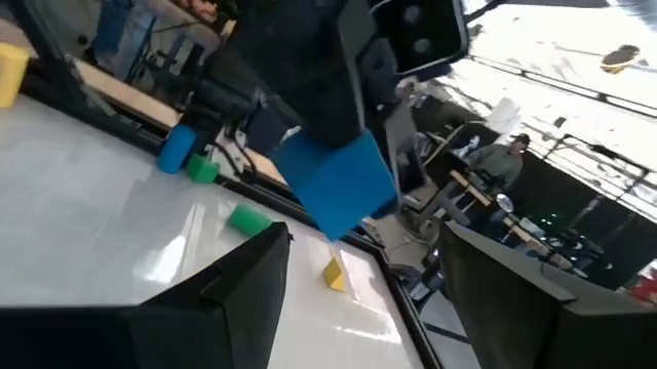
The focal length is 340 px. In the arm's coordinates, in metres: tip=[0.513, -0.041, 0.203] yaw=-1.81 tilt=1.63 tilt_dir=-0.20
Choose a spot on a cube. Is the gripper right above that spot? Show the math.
Cube: at (337, 193)
Where the gripper would land: below the picture
Offset right in the picture ≈ -0.012 m
Offset up in the picture ≈ 0.019 m
Picture right, in the arm's axes = (cos(yaw), sin(yaw)) = (cos(-1.81), sin(-1.81)) = (-0.237, -0.972)
Picture up, in the arm's axes = (-sin(yaw), cos(yaw)) = (0.972, -0.237)
Move = offset right × picture right + offset up × picture up = -0.012 × (-0.237, -0.972) + 0.019 × (0.972, -0.237) = (0.021, 0.007) m
Target = tip + move = (0.513, -0.041) + (0.021, 0.007) = (0.534, -0.034) m
Length of the move = √(0.021² + 0.007²) = 0.022 m
Lined up (within 0.02 m)? 0.022 ≥ 0.02, so no
